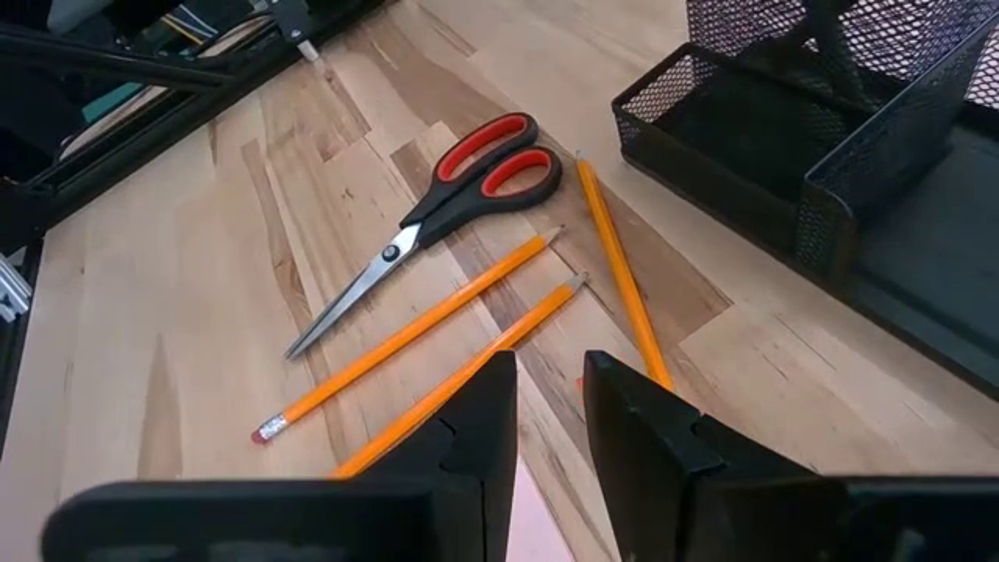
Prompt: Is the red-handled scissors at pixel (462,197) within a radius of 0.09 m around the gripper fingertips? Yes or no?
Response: No

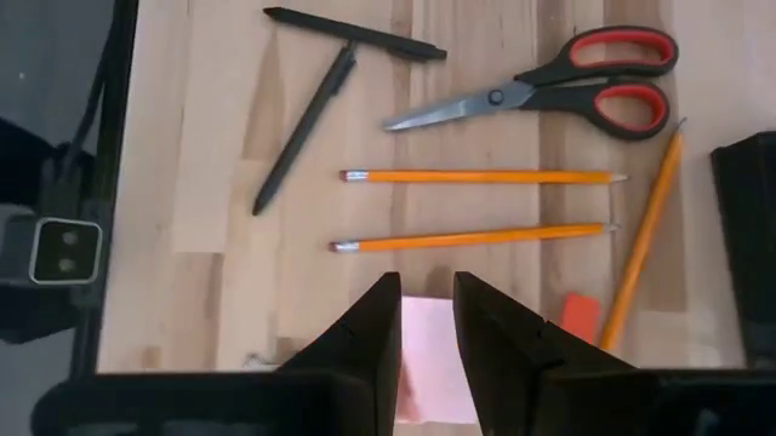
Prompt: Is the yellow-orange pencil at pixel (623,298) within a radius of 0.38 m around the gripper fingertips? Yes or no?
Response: Yes

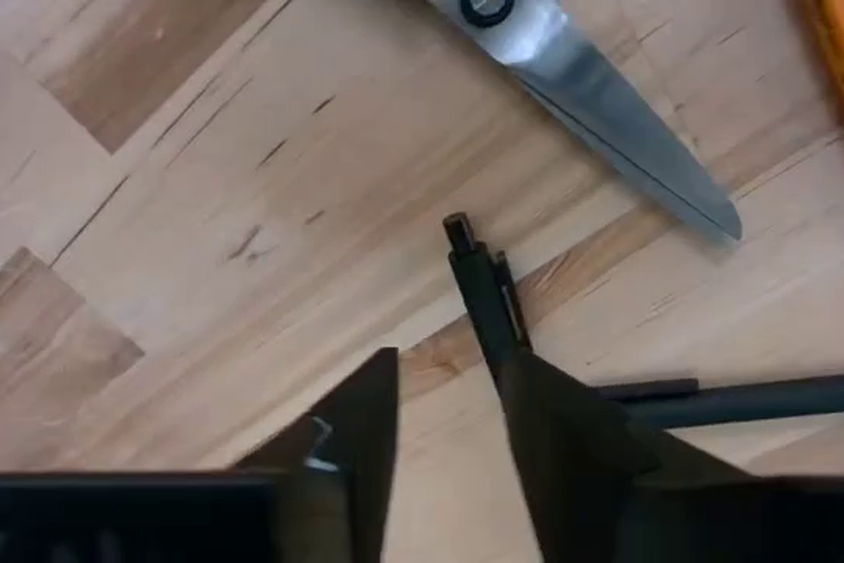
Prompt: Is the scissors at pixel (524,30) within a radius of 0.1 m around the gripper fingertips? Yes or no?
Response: Yes

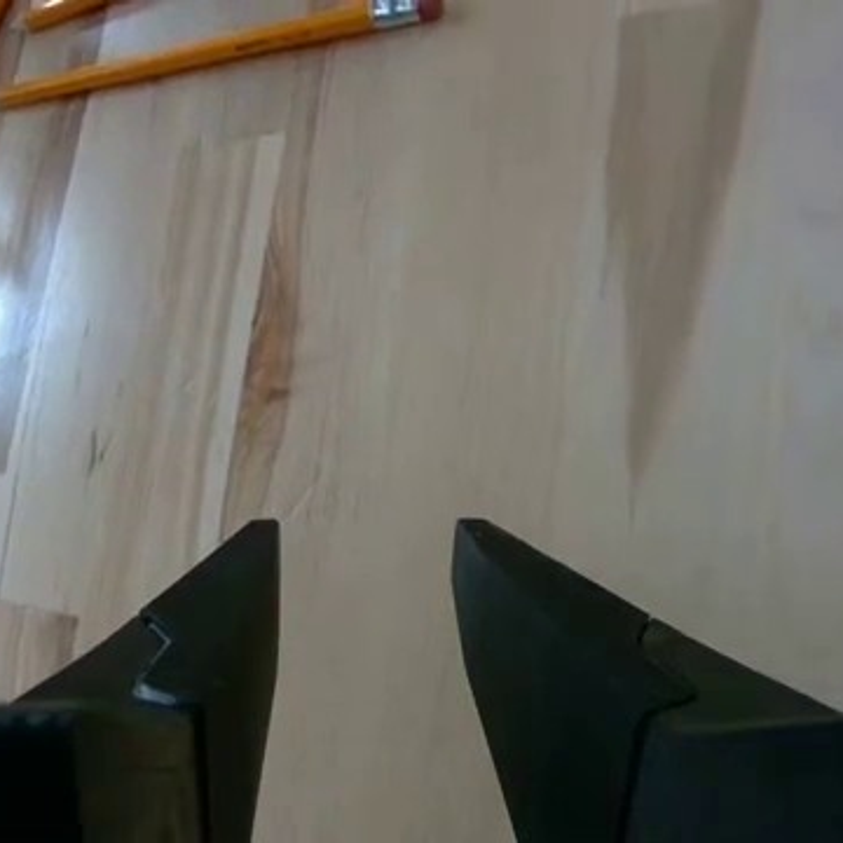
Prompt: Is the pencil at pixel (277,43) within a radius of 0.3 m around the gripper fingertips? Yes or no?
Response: Yes

